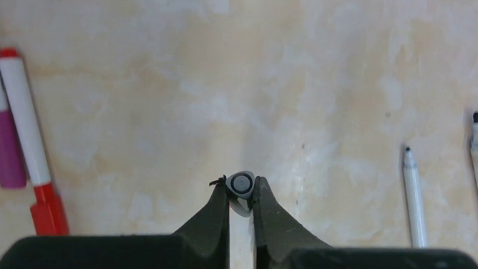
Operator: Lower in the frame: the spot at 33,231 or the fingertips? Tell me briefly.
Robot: In the frame, the spot at 33,231 appears lower than the fingertips.
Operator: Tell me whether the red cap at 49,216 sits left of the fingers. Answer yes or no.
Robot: yes
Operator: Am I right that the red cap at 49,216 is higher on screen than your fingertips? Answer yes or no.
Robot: No.
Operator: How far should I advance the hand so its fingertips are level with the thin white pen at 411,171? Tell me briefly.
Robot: 42 mm forward.
